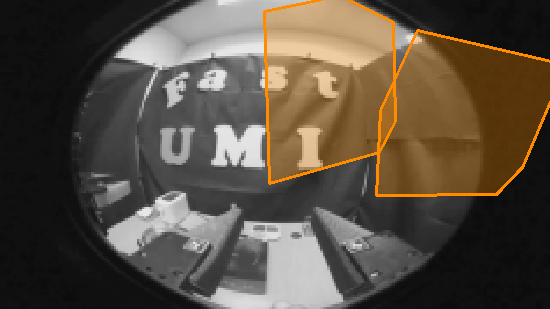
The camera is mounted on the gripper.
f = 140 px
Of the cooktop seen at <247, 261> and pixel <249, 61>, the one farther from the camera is pixel <249, 61>.
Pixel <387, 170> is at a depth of 67.6cm.
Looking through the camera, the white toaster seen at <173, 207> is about 56.2cm away.
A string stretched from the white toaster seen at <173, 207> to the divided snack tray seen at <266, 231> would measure 54.0cm.
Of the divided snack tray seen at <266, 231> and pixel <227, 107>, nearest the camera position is the divided snack tray seen at <266, 231>.
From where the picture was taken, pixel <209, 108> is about 88.7cm away.
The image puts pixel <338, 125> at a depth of 90.1cm.
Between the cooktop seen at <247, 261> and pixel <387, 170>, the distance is 94.1cm.
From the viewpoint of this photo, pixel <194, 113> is 87.7cm away.
